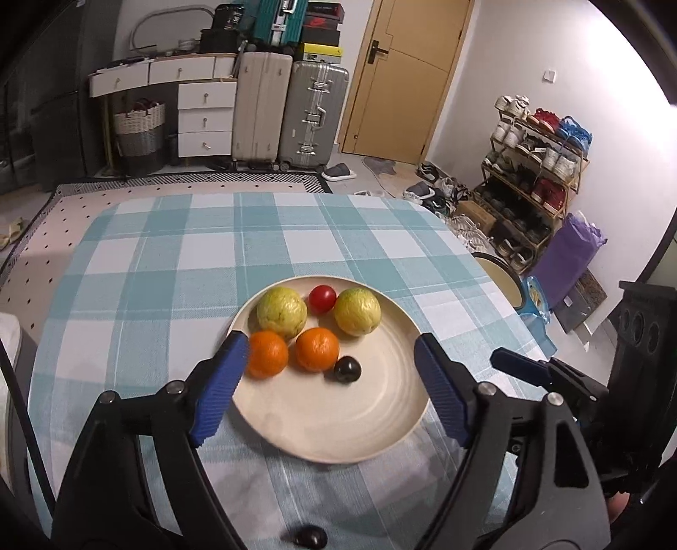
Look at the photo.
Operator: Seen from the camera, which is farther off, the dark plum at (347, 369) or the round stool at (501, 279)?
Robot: round stool
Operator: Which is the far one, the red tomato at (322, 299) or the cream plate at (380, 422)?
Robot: red tomato
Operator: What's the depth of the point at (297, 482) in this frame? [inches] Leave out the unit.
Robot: 6.5
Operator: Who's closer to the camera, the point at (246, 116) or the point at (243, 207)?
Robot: point at (243, 207)
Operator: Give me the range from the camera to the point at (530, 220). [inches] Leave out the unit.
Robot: 54.3
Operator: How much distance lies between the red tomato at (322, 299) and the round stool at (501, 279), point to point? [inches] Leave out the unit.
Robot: 33.0
